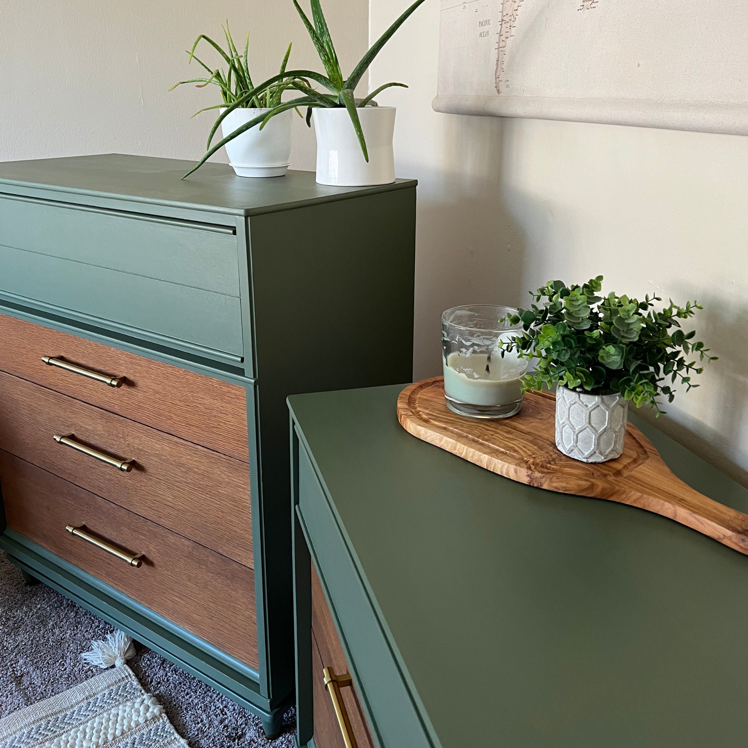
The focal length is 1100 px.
Prompt: Check whether the width of the glass candle jar at (480,362) is under 0.5 feet.
Options: Yes | No
Response: Yes

Prompt: Does the white hexagon patterned pot at (590,425) surpass 0.5 feet in width?
Options: No | Yes
Response: No

Prompt: Depth to the glass candle jar at (480,362), please.
Options: 8 feet | 2 feet | 4 feet
Response: 4 feet

Prompt: Which of the white hexagon patterned pot at (590,425) and the rug tassel at (110,650) is at the greater distance from the camera?
Options: the rug tassel | the white hexagon patterned pot
Response: the rug tassel

